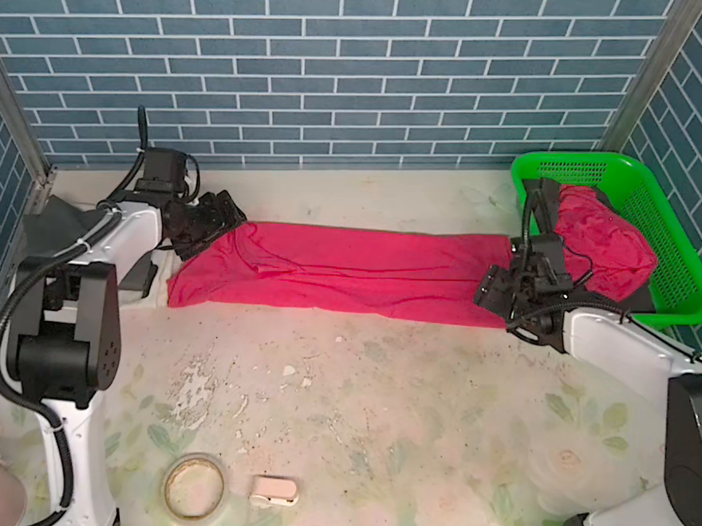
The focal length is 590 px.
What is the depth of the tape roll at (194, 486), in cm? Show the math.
Real span ≈ 8.1 cm
Edge pixels: (173, 507), (216, 464)
Apparent span = sqrt((216 - 173)^2 + (507 - 464)^2) = 61 px
Distance from the camera = focal length * real span / apparent span = 590 * 8.1 / 61 = 78.3 cm
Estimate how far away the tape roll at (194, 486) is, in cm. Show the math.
Real span ≈ 8.5 cm
Edge pixels: (173, 464), (216, 507)
Apparent span = sqrt((216 - 173)^2 + (507 - 464)^2) = 61 px
Distance from the camera = focal length * real span / apparent span = 590 * 8.5 / 61 = 82.2 cm
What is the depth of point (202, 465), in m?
0.85
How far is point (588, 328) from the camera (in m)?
0.63
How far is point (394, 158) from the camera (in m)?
1.27
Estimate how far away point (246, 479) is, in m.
0.84
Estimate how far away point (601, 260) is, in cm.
98.6
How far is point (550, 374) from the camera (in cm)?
95.4
